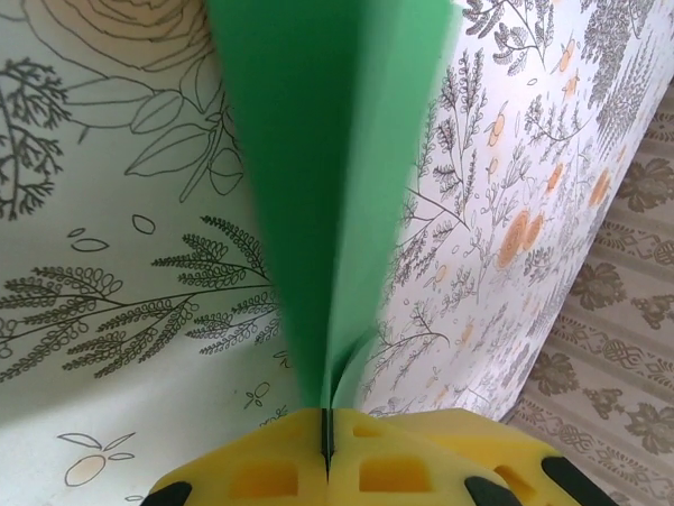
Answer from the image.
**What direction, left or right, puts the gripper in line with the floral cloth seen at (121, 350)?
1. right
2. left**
2. left

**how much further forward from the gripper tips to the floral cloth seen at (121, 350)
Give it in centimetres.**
0.5cm.

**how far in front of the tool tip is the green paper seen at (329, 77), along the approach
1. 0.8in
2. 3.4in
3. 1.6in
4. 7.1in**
3. 1.6in

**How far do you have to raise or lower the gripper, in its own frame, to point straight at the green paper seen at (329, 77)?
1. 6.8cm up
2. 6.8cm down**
1. 6.8cm up

